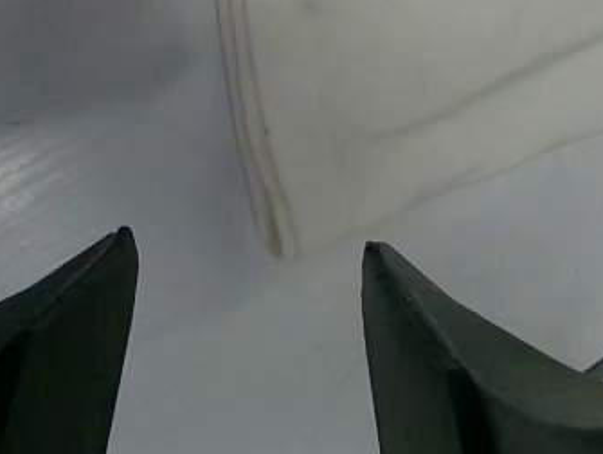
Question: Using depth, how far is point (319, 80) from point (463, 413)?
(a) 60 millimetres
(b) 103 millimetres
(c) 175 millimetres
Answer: c

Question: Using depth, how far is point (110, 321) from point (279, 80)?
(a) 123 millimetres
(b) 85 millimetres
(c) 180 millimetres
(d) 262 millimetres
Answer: a

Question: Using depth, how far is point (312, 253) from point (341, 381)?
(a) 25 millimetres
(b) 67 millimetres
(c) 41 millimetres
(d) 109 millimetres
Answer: b

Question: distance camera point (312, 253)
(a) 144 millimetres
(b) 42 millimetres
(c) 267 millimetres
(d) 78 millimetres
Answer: c

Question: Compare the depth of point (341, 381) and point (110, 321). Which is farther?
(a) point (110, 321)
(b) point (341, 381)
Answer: b

